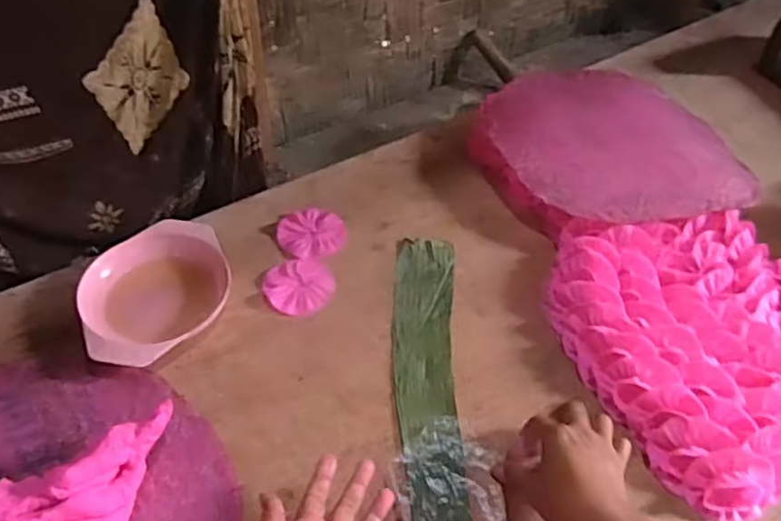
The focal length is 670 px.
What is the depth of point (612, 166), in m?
0.838
